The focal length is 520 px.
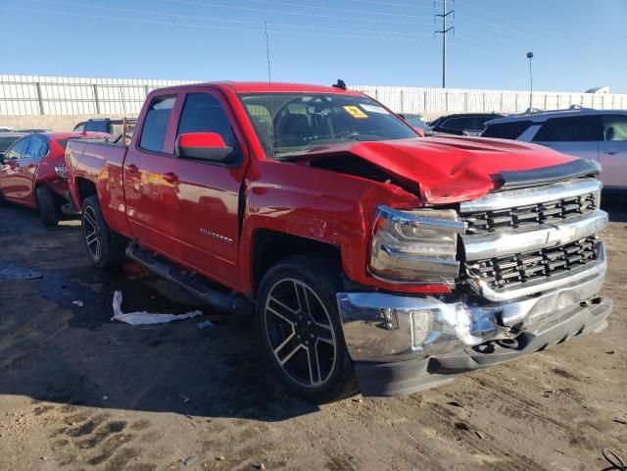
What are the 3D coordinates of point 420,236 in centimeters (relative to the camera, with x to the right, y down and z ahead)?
(52, 1, 254)

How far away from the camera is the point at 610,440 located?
2.72 metres

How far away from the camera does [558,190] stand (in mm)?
2885

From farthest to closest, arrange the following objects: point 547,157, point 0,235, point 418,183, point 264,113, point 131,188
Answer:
point 0,235 → point 131,188 → point 264,113 → point 547,157 → point 418,183

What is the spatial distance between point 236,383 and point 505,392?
5.61 ft

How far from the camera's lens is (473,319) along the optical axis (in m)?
2.57

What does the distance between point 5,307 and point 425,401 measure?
4057mm

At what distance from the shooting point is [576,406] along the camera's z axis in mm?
3061

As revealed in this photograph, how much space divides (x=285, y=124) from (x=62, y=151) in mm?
6635

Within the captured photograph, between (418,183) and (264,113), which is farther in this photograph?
(264,113)

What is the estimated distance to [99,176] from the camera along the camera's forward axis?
18.7 feet

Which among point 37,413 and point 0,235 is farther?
point 0,235

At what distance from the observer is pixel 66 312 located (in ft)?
15.9

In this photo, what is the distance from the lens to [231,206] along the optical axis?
3566 millimetres

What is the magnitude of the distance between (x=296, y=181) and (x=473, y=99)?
41.5m

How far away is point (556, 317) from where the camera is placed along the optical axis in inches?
113

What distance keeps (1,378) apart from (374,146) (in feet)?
9.78

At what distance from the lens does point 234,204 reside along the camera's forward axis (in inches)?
139

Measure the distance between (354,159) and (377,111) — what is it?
5.87 ft

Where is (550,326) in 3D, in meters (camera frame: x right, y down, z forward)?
(1.27, 0.48, 2.80)

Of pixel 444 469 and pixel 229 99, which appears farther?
pixel 229 99

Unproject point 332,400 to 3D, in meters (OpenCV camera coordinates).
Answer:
(0.11, 0.96, 3.03)

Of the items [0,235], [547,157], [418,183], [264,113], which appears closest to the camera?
[418,183]
